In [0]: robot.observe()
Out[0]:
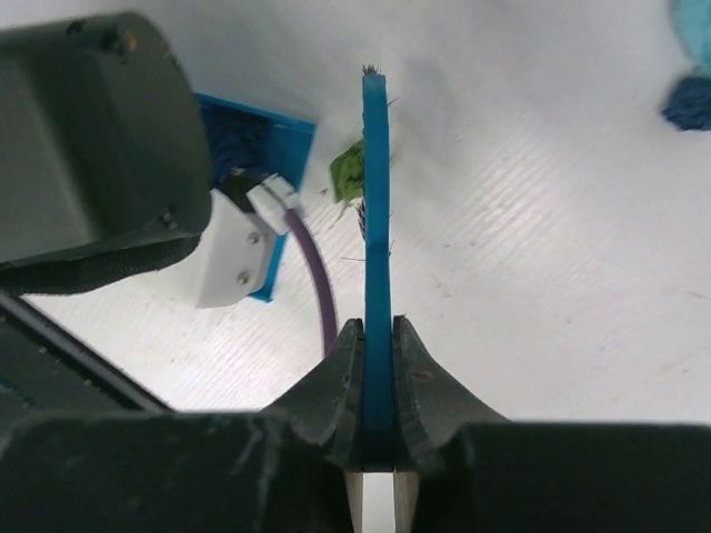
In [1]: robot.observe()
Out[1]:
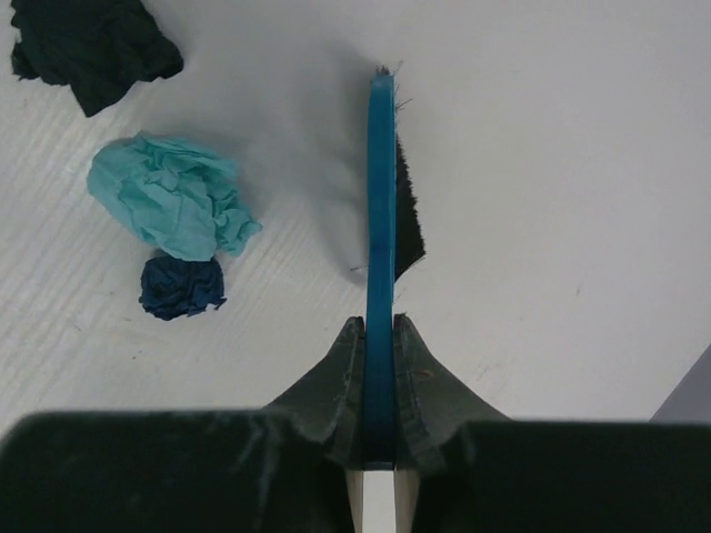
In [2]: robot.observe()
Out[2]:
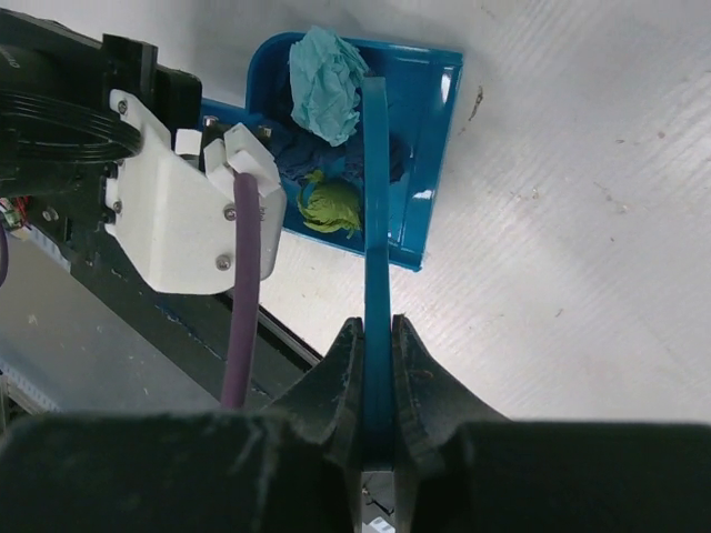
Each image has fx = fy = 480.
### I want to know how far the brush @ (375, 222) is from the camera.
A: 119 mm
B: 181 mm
A

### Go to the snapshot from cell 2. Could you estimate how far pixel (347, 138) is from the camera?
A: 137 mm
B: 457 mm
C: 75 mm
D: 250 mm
D

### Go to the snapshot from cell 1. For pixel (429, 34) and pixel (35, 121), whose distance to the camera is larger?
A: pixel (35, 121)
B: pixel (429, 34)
B

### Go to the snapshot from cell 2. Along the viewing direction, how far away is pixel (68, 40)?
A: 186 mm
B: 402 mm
A

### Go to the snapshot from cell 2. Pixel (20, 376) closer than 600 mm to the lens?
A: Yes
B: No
B

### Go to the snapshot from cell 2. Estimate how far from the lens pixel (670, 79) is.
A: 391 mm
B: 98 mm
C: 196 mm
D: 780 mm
C

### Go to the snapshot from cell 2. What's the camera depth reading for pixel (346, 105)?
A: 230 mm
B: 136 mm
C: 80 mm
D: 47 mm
A

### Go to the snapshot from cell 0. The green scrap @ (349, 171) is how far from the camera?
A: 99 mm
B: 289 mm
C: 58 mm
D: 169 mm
B

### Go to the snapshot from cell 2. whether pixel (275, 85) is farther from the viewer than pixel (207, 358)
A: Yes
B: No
B

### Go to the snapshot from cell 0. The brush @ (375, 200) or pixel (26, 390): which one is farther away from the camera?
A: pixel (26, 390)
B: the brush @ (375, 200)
A

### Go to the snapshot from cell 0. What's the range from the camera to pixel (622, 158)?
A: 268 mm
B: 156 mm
A

